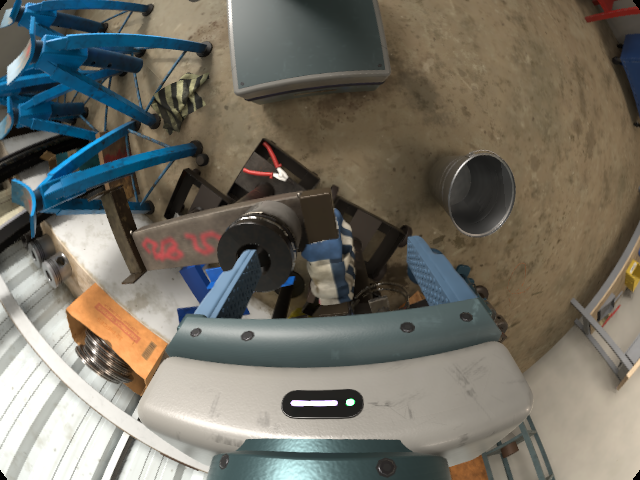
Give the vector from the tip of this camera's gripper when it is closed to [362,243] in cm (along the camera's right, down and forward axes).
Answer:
(14.8, 0.2, 70.1)

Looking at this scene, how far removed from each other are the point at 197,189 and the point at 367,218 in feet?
2.329

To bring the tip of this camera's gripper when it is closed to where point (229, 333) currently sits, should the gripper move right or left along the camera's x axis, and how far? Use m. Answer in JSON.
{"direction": "left", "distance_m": 0.039}

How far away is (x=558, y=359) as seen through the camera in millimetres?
1208

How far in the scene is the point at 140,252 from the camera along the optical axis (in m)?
0.489

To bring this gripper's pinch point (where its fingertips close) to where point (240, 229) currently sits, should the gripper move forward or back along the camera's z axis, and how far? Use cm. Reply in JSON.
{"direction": "forward", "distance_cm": 15.6}

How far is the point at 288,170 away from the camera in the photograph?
86.6 cm

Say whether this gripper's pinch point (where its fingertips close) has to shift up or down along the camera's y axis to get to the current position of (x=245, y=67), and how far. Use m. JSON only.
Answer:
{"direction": "up", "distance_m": 0.478}

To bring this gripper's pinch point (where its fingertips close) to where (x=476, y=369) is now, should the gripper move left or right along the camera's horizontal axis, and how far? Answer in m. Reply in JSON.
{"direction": "right", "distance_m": 0.032}

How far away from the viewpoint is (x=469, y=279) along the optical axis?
1.011m

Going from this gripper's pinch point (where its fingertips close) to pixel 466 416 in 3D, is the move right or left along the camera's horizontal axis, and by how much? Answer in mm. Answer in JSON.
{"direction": "right", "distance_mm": 24}

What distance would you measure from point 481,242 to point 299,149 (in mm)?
917

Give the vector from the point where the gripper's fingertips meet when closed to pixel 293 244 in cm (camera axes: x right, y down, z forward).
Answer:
(-4.8, -0.4, 19.2)

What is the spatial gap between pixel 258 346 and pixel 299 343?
13 millimetres

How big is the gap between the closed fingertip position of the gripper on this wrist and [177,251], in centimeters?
46.3

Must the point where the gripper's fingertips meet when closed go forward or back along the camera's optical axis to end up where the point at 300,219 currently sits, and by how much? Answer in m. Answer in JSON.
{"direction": "forward", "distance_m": 0.274}

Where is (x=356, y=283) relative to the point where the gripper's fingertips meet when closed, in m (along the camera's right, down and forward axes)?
(0.085, 0.101, 0.436)

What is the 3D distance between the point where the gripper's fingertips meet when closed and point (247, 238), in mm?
196

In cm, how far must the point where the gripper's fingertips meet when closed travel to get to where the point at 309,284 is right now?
88.9

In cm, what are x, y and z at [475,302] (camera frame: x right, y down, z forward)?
(5.4, 2.2, 6.9)
